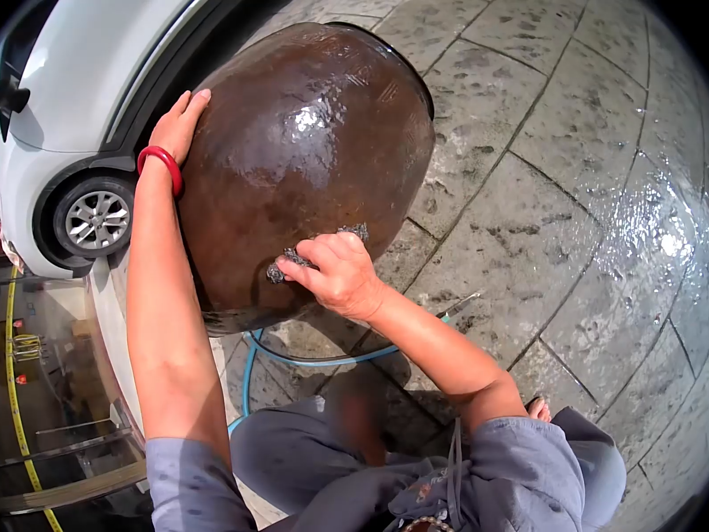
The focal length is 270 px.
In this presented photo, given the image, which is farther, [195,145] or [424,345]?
[424,345]

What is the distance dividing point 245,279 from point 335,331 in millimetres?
399

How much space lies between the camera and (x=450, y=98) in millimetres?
579

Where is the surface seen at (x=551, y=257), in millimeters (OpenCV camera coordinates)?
(420, -25, 467)

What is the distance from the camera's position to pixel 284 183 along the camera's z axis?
0.884 ft

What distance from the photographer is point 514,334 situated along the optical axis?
0.499m

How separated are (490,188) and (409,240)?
229 millimetres

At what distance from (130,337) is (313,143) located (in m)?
0.270

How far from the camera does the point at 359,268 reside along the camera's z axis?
300 mm

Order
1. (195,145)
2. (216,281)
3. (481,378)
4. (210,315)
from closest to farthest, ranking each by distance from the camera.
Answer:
1. (195,145)
2. (481,378)
3. (216,281)
4. (210,315)

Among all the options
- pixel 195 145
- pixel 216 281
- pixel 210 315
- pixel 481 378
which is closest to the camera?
pixel 195 145

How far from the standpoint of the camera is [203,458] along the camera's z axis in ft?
0.483

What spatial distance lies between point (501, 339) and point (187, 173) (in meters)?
0.627

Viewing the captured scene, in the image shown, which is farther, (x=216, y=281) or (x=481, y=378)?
(x=216, y=281)

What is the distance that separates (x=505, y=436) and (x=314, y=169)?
1.127 ft

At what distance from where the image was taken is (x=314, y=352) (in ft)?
2.294

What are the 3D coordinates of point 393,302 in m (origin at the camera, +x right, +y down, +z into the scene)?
(0.049, 0.045, 0.337)

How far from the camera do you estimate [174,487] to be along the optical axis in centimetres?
11.6

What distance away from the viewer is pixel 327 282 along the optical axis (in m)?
0.282

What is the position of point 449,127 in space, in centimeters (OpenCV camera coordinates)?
(23.7, -34.4, 58.0)

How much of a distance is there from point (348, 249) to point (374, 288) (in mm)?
64

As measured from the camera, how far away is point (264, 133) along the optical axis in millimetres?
251
